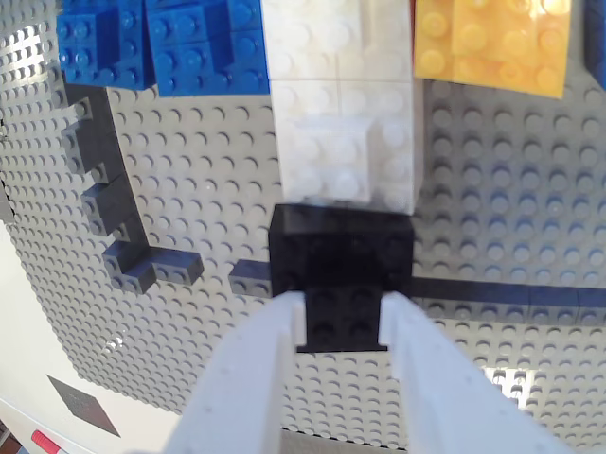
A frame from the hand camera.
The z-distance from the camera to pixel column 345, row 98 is 110 millimetres.
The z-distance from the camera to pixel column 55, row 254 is 222 millimetres.
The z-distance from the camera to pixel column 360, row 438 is 214 millimetres.
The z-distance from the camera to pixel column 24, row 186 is 207 millimetres.
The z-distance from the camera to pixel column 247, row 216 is 166 millimetres.
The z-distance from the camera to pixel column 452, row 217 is 141 millimetres.
